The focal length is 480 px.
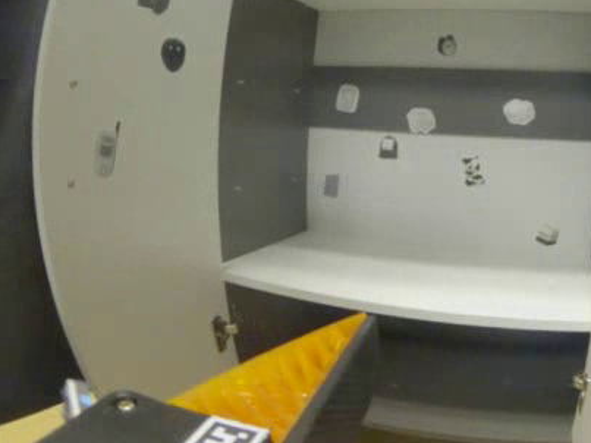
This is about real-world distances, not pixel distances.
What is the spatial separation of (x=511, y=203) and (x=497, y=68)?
0.268 meters

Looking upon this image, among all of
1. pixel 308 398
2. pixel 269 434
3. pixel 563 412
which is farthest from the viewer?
pixel 563 412

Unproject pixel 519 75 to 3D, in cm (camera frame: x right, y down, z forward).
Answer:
(36.5, -27.3, 67.5)

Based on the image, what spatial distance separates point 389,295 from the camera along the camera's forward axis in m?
0.615

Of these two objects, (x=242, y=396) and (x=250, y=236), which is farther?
(x=250, y=236)

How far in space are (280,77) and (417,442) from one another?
65.0 cm

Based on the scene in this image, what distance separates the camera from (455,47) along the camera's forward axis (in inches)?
28.31

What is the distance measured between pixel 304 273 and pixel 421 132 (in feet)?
1.147

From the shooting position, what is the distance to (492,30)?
0.677 meters

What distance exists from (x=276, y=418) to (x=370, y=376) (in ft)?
0.171

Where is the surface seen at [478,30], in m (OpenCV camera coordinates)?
(0.298, -0.369, 0.689)

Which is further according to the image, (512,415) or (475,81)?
(475,81)

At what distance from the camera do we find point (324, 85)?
33.63 inches

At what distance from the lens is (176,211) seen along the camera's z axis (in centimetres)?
56.0

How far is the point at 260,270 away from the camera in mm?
695

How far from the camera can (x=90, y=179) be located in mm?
428

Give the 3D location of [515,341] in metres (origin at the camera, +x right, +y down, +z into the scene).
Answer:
(0.352, 0.248, 0.726)

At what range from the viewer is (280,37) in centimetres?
72.0

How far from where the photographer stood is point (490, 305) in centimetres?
55.9

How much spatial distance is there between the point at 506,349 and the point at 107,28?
0.756 meters

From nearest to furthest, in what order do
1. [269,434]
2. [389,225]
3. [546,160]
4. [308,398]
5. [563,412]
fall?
[269,434] → [308,398] → [563,412] → [546,160] → [389,225]

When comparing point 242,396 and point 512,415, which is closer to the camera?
point 242,396

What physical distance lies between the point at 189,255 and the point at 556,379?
551 mm
